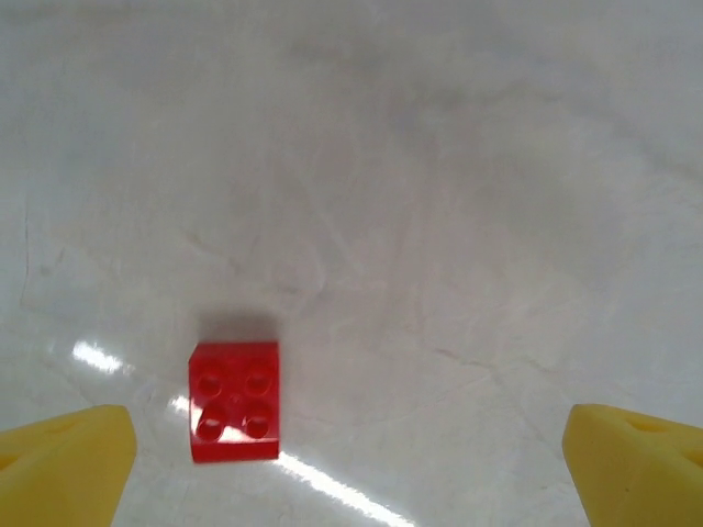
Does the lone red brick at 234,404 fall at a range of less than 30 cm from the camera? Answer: yes
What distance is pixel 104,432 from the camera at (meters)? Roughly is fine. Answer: Around 0.08 m.
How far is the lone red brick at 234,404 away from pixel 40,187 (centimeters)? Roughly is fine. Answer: Close to 10 cm.
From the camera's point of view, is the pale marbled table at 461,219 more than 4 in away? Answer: yes
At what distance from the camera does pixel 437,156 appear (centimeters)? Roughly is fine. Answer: 17 cm.
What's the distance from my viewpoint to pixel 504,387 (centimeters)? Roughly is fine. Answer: The depth is 19 cm.
